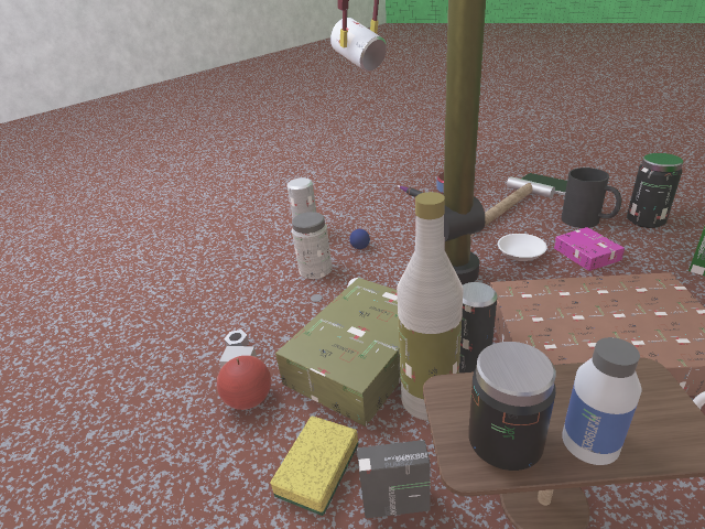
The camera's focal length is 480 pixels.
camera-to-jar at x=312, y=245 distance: 87.0 cm
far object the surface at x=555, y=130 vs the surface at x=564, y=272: The surface at x=555, y=130
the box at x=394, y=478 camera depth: 48.4 cm
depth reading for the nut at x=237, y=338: 78.5 cm
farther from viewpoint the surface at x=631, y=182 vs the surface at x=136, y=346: The surface at x=631, y=182
